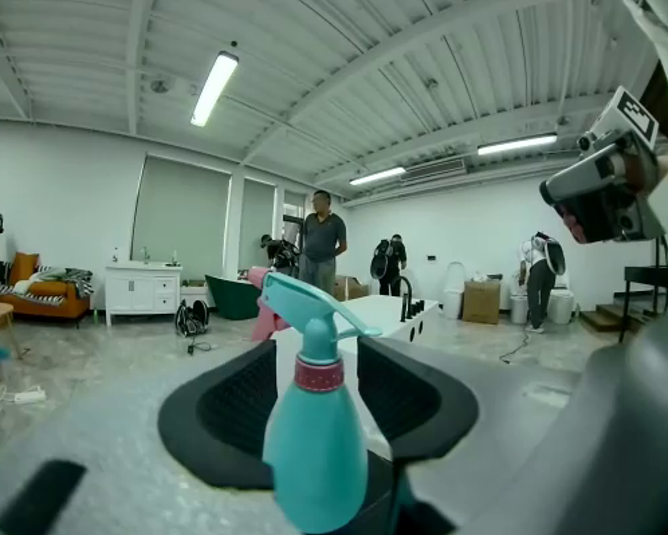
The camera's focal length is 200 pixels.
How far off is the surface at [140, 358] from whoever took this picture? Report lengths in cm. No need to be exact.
129
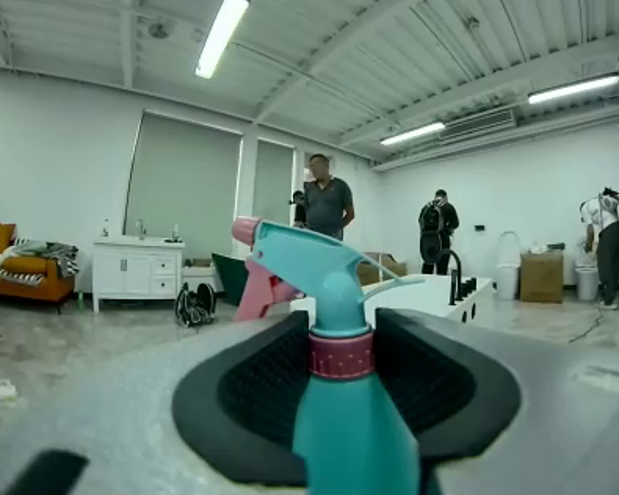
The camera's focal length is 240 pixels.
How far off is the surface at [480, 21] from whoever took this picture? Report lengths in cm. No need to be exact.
122
